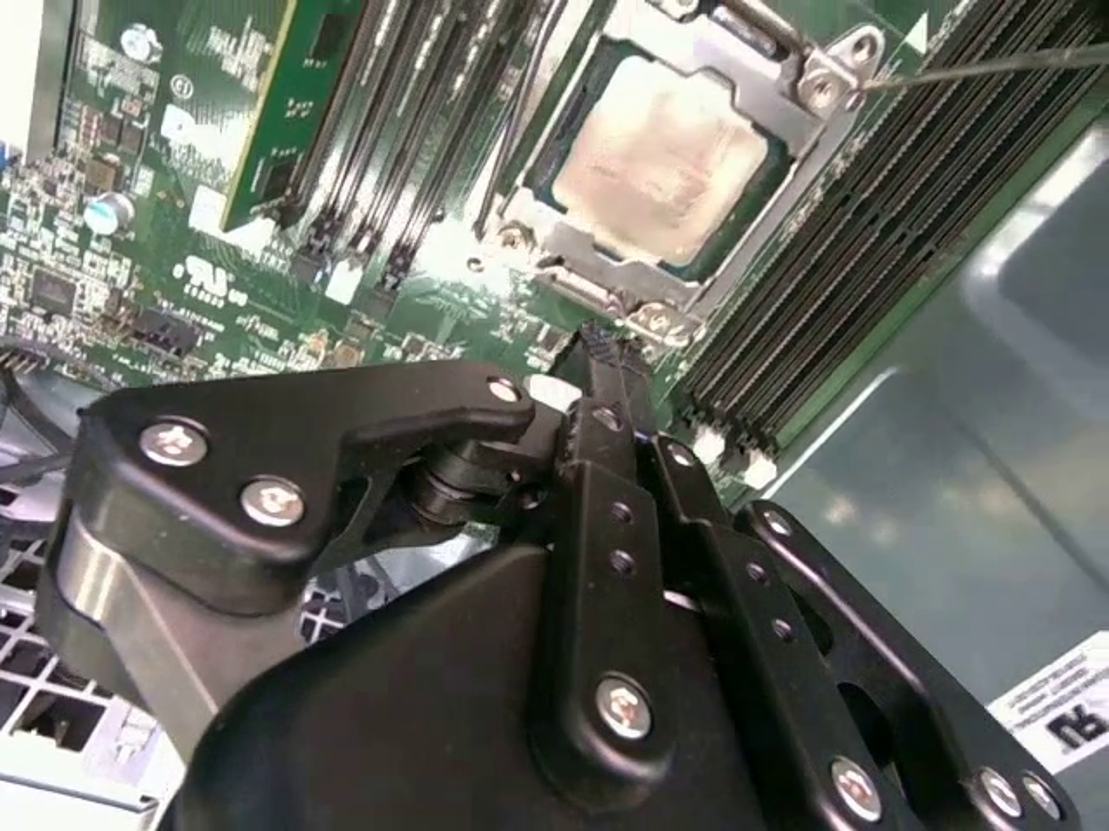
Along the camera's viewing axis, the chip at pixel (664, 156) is 17 cm out.
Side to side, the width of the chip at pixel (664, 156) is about 4 cm.
